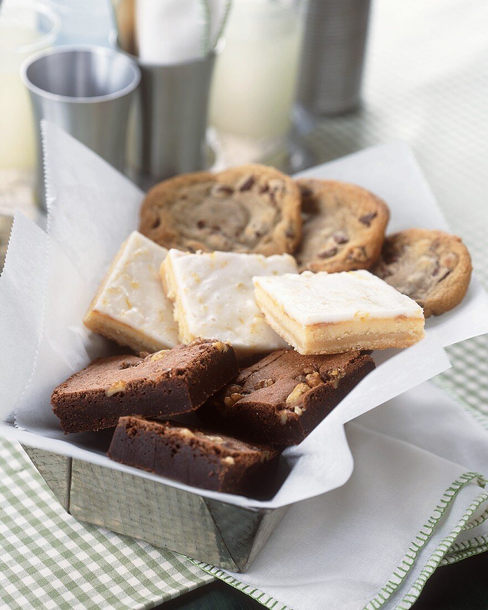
Operator: Need to know how much deeper the metal tumbler located at 82,98 is than the white icing on bar located at 337,296. No need to be exact.
Robot: Approximately 13 centimeters
Operator: distance from camera to the iced lemon bar located at 338,311? No need to be exact.
Robot: Approximately 51 centimeters
Operator: quick q: the metal tin located at 158,511 farther from cam than the chocolate chip cookie located at 225,211?
Robot: No
Operator: camera to point 463,418 distance pls
No need to be exact.
Robot: Approximately 57 centimeters
